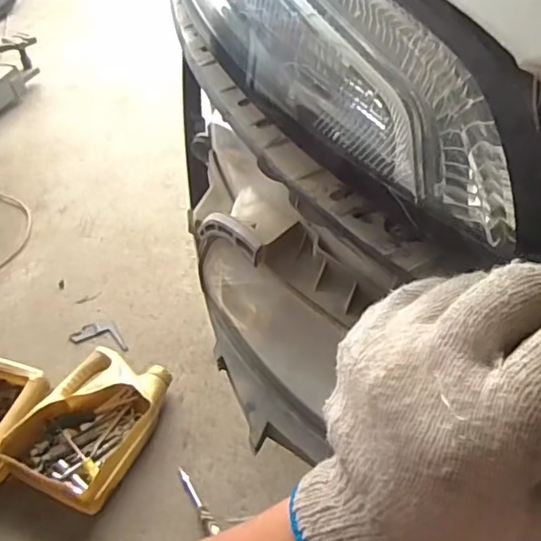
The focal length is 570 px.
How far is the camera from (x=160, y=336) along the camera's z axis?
128.9cm

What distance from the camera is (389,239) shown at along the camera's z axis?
0.24 meters

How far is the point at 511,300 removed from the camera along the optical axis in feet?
0.53

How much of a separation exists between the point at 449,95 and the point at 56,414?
3.544 feet

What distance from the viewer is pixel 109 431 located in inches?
44.12

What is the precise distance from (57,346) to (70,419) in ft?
0.77

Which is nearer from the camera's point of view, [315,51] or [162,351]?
[315,51]

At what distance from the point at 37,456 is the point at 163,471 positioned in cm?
24.4

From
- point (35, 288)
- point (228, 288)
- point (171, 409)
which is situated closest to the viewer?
point (228, 288)

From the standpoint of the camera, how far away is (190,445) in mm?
1097

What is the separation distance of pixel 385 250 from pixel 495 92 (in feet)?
0.24

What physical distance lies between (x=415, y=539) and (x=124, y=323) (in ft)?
4.00

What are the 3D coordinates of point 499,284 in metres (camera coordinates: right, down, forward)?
(0.068, 0.004, 0.167)

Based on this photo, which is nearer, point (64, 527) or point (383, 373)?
point (383, 373)

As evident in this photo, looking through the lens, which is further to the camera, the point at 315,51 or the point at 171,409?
the point at 171,409

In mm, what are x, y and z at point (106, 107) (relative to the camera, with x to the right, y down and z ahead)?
(-609, -605, 2109)

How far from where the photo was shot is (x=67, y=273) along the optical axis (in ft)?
4.81

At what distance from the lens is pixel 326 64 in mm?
245

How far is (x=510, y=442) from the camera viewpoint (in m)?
0.15

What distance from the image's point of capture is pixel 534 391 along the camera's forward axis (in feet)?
0.48

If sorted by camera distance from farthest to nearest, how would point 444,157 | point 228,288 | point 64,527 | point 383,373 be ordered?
point 64,527
point 228,288
point 444,157
point 383,373

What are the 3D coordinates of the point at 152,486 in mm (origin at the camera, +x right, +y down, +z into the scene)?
(-222, 406, 1061)

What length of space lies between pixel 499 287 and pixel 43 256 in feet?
5.01
